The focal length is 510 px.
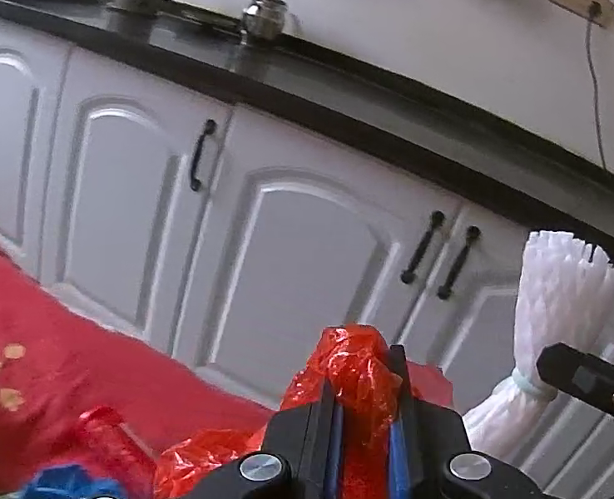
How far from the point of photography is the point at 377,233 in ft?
2.646

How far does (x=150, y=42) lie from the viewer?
835 millimetres

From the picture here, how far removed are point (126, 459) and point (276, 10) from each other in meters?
1.150

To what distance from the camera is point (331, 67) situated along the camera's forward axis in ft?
4.066

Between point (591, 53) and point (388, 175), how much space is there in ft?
2.441

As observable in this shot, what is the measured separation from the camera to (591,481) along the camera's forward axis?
2.671ft

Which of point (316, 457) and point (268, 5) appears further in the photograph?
point (268, 5)

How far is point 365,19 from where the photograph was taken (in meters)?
1.238

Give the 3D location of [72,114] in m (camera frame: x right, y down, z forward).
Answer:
(-0.484, -0.272, 0.948)

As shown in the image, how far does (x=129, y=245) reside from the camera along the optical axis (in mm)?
995

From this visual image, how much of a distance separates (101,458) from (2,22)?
3.565ft

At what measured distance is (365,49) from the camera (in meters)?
1.266

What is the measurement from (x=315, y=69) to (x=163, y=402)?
2.989ft

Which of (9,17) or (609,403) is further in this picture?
(9,17)

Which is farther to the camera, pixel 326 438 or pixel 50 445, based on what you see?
pixel 50 445

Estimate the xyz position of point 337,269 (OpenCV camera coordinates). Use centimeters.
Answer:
(5.0, 3.2, 85.0)

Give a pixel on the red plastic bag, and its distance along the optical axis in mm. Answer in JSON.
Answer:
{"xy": [352, 385], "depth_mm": 109}

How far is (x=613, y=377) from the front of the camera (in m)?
0.183
